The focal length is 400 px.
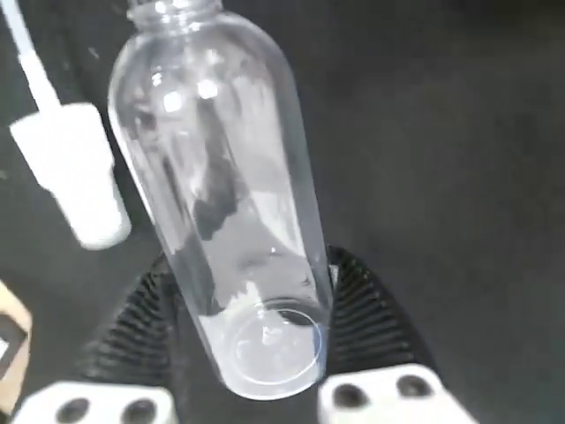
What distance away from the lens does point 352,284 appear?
10.9 cm

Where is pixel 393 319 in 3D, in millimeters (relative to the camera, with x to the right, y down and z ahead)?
(28, 27, 97)

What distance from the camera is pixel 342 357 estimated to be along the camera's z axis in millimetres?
89

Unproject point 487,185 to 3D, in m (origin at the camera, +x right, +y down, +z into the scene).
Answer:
(0.074, -0.008, 0.142)

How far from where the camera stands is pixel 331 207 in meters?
0.147

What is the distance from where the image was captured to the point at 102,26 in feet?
0.387

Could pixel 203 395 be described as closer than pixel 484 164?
No

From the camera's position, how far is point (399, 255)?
15.6 cm

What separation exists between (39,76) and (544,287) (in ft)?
0.649

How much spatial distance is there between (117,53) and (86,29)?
10 millimetres

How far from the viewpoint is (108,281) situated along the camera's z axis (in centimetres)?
16.3

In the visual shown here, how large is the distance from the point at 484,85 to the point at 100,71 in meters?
0.119

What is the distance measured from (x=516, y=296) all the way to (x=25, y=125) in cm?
18.9

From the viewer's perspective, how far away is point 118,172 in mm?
141

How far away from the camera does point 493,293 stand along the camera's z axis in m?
0.164

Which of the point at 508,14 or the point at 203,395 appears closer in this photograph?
the point at 508,14

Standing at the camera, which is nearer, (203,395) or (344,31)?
(344,31)

